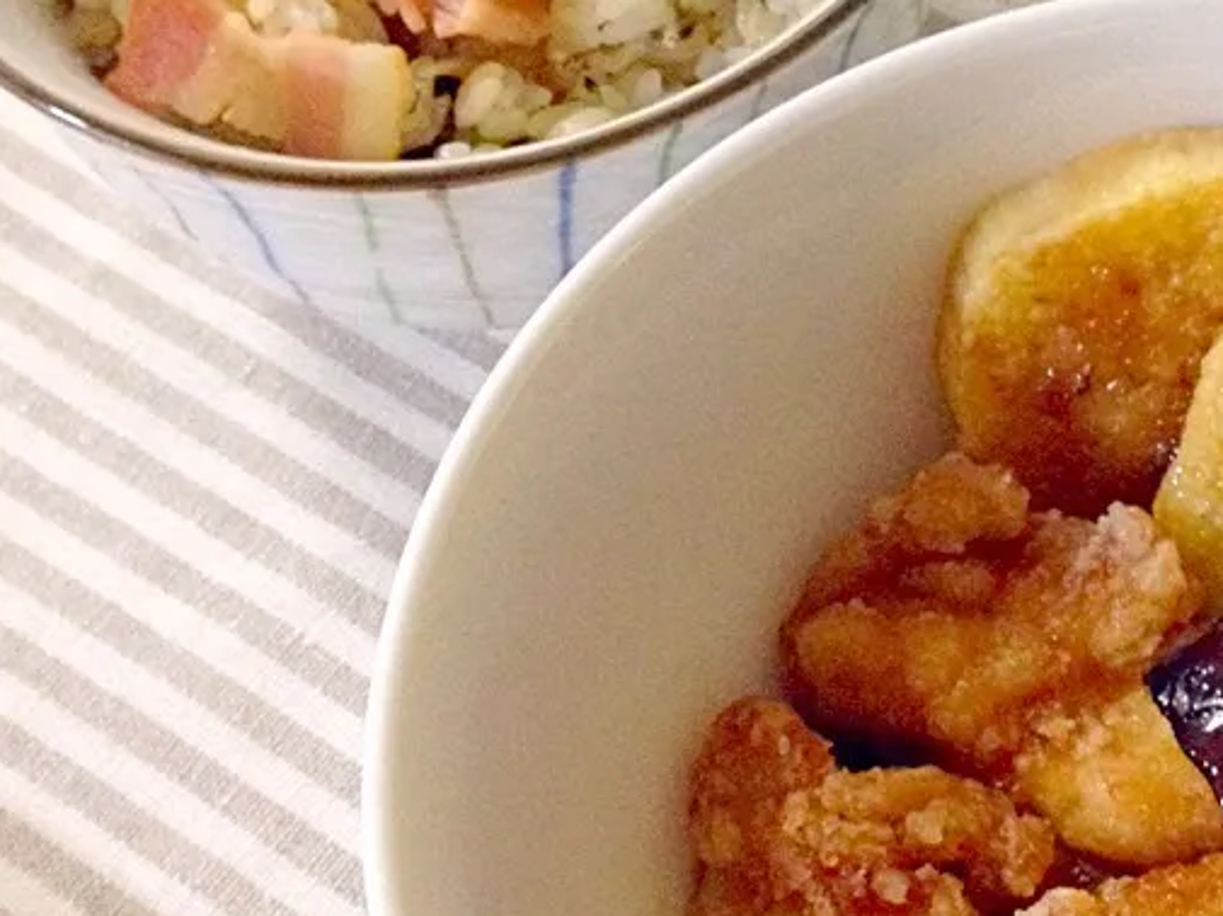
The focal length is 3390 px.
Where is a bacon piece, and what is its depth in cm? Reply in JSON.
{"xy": [260, 76], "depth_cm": 34.9}
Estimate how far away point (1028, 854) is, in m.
0.292
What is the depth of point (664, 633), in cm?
30.7
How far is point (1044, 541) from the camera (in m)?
0.306
